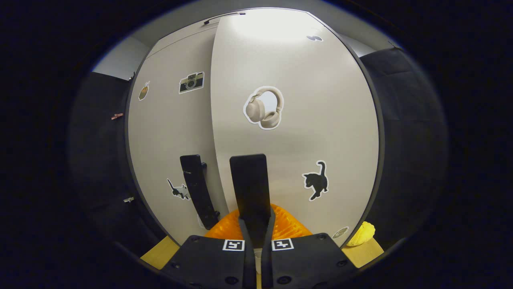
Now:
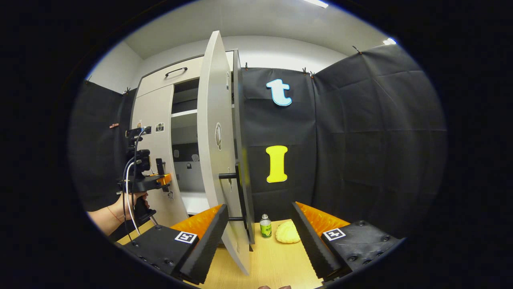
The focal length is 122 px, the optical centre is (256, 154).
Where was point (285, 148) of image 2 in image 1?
hidden
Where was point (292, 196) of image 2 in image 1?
hidden
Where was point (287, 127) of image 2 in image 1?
hidden
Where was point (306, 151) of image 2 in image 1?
hidden
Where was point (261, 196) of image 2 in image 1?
hidden
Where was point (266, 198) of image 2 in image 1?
hidden
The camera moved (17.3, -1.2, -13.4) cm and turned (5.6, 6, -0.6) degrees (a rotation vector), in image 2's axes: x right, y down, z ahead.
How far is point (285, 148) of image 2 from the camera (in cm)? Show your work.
In image 1: hidden, so can't triangulate
Depth by eye ≈ 72.7 cm
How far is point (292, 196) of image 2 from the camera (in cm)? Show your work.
In image 1: hidden, so can't triangulate
Depth by eye ≈ 77.8 cm
